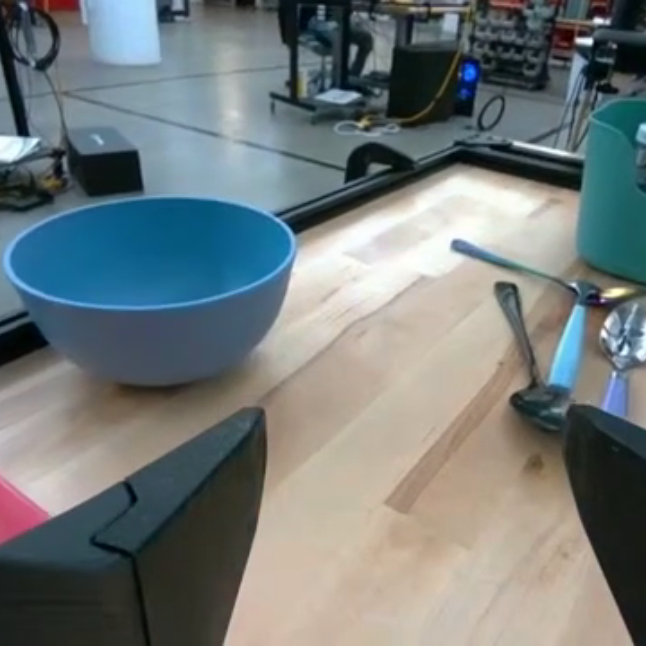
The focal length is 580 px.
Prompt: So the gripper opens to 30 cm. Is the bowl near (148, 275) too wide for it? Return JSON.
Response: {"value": false}

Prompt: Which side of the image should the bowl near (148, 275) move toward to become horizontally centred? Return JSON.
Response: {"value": "right"}

